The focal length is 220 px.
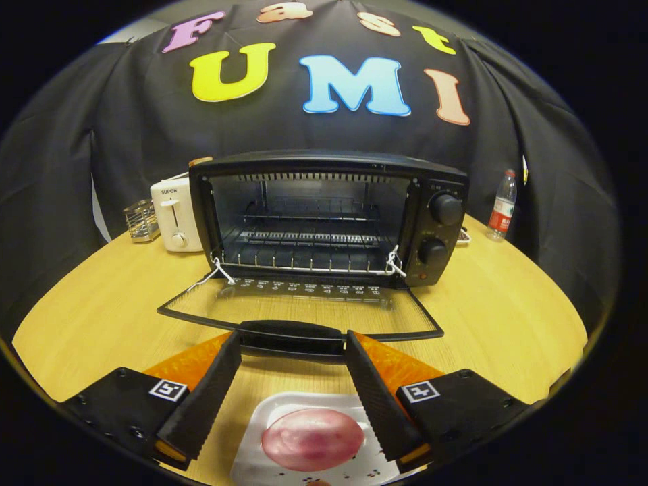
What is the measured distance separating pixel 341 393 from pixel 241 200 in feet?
1.110

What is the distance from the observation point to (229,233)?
297 mm

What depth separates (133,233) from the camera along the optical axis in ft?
1.290

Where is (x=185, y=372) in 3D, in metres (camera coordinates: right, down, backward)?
(-0.064, 0.071, -0.072)

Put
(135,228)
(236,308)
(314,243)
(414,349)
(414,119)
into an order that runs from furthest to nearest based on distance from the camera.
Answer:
1. (414,119)
2. (135,228)
3. (314,243)
4. (236,308)
5. (414,349)

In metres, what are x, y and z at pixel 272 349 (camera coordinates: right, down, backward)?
(-0.035, 0.086, -0.135)

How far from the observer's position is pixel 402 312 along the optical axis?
9.56 inches

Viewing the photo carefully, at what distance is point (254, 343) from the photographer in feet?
0.449

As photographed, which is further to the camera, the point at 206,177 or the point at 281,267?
the point at 281,267

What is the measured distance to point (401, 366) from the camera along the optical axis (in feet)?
0.301

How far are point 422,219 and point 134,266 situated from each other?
1.583ft

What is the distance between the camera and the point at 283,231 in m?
0.370

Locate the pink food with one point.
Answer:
[312, 439]

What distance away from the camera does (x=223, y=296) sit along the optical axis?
0.254m

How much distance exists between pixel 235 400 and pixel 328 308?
0.511ft

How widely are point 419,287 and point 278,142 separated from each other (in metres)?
0.615

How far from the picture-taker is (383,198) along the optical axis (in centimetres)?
33.9

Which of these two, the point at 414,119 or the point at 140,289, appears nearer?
the point at 140,289
